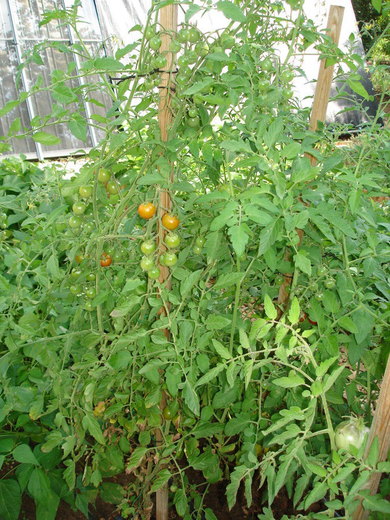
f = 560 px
The wooden stake at (319, 109) has a depth from the camera of 7.7 feet.
